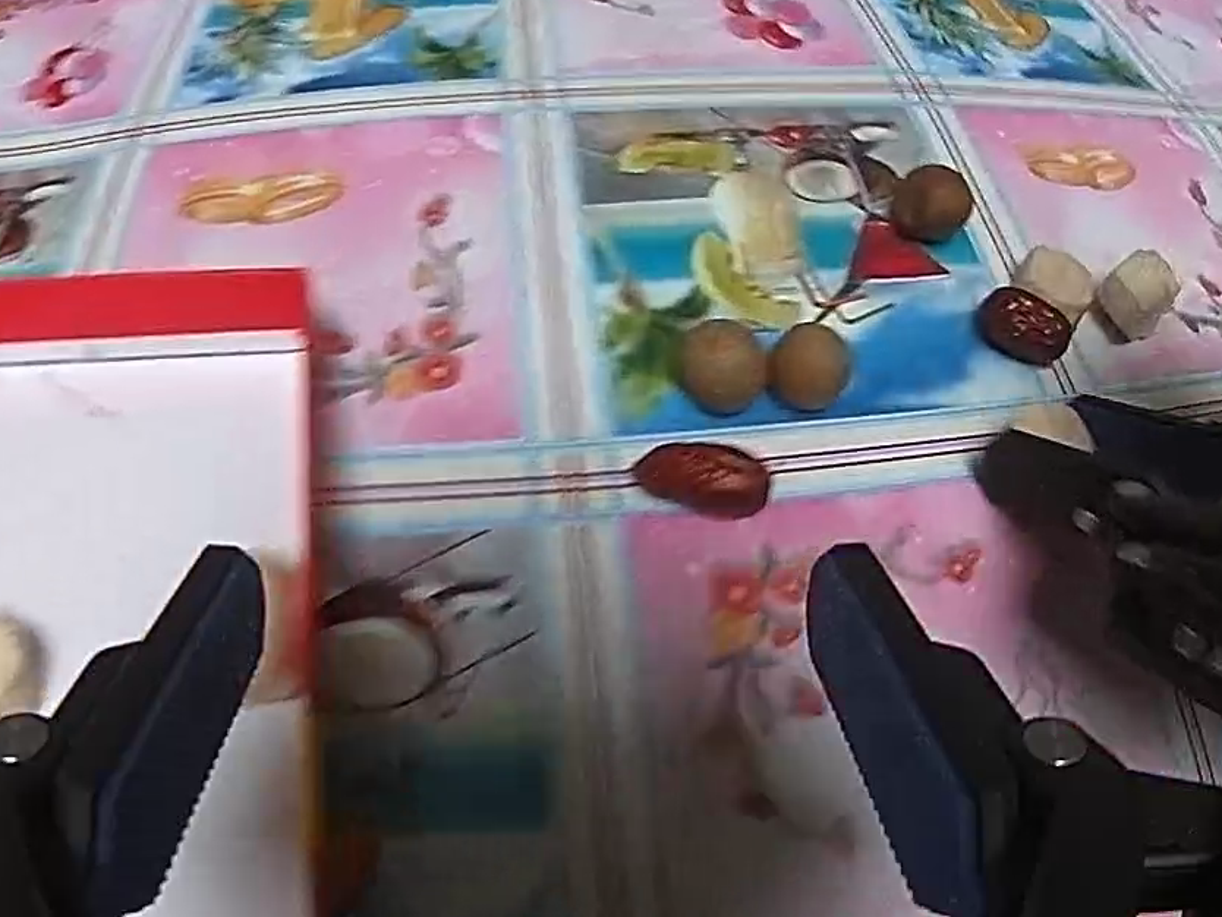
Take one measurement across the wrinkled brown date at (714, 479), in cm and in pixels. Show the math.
Physical size ≈ 3.0 cm
Edge pixels: (647, 455), (766, 499)
Size in the image = √((766 − 647)² + (499 − 455)²) = 127 px
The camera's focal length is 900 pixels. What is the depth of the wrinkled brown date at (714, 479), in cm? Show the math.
Depth = focal length × physical size ÷ size in the image = 900 × 3.0 ÷ 127 = 21.3 cm
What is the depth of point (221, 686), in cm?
9.7
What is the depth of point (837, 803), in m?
0.161
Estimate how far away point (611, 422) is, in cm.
22.3
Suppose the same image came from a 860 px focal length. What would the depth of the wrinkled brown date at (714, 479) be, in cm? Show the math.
Depth = focal length × physical size ÷ size in the image = 860 × 3.0 ÷ 127 = 20.3 cm
